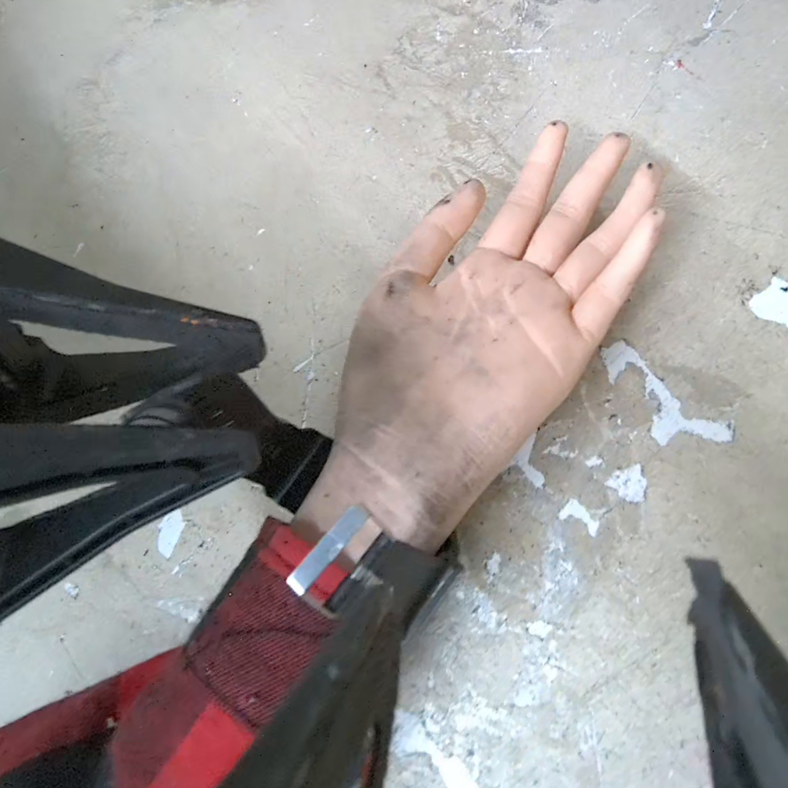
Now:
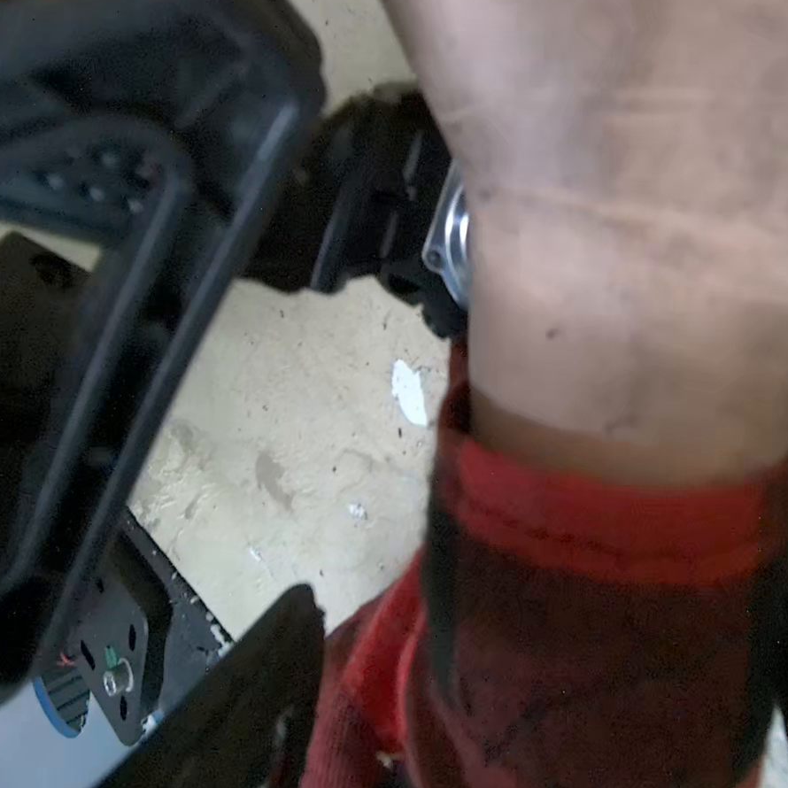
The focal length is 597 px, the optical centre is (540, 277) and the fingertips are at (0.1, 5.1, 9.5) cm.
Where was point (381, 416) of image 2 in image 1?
[141, 541]
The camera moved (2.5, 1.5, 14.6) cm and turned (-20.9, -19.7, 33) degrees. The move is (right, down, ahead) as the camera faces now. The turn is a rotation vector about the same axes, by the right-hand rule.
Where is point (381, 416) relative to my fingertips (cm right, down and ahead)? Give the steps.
In image 1: (141, 541)
Lens distortion: small, but non-square pixels can throw off triangulation
Depth: about 17.0 cm
Right of the camera: about -4.5 cm
Down from the camera: about 3.7 cm
From the fingertips = (right, down, depth) - fingertips = (-4.5, 3.7, 17.0) - (0.1, 5.1, 9.5) = (-4.6, -1.4, 7.5) cm
Between the fingers? no
